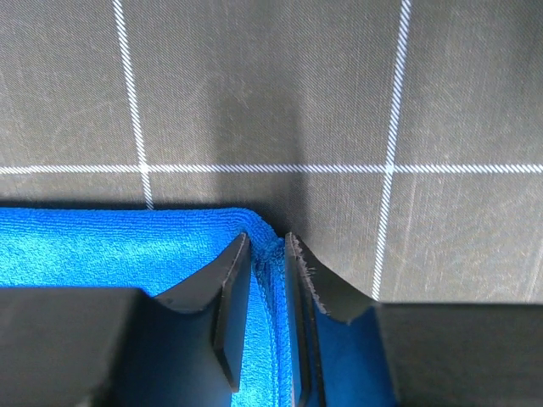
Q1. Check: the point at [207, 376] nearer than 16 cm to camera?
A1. Yes.

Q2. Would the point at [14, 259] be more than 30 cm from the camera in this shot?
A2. No.

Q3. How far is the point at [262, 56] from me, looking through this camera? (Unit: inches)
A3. The point at [262, 56] sits about 4.9 in away.

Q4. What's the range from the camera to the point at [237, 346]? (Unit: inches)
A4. Roughly 3.8 in.

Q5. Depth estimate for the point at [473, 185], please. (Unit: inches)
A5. Looks like 5.3 in.

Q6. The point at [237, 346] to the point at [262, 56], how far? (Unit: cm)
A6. I'd say 10.2 cm.

